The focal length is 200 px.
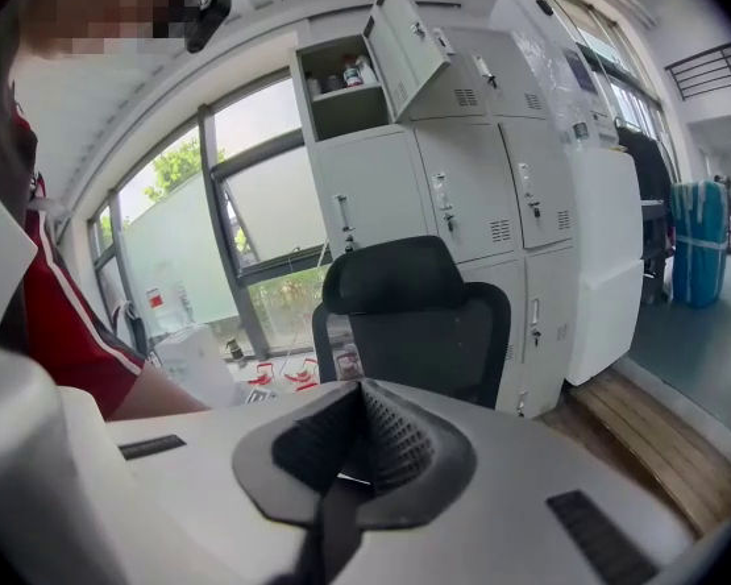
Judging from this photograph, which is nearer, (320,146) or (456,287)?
(456,287)

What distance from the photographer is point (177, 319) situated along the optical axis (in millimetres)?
987

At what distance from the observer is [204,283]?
1.44 metres

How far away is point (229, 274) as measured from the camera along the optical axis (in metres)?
1.34

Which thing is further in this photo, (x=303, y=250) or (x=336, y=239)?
(x=303, y=250)

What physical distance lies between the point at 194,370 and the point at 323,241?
4.076 ft

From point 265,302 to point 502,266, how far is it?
1.56m

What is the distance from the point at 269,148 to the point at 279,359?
1.63 meters

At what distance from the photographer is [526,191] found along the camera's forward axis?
518 mm

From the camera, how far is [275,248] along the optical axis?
140.7 cm

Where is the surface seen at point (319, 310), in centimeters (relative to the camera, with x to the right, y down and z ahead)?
(-14.7, 5.8, 62.6)

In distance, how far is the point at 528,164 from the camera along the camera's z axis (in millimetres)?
494

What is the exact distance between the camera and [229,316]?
4.948ft

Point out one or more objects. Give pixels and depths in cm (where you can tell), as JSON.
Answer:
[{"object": "chair", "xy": [416, 316], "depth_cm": 49.2}, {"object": "open door", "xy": [402, 42]}]

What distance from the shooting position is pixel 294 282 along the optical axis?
1.44m

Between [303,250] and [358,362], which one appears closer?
[358,362]

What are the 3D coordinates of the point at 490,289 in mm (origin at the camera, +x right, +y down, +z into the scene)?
(294, -6, 428)

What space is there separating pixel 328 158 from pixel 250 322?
141.9 cm
